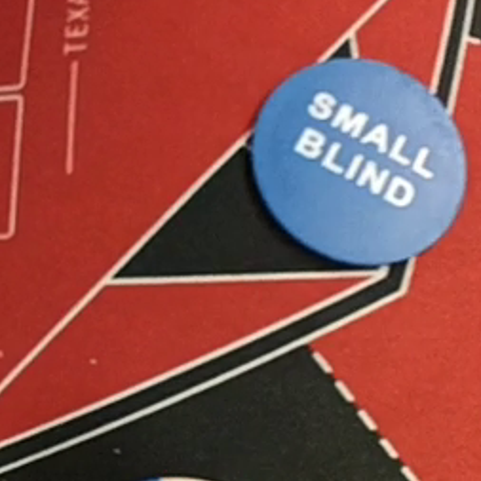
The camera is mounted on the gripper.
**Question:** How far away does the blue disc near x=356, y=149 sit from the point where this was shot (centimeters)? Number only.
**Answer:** 13.4

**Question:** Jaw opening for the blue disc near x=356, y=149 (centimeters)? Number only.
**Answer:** 4.8

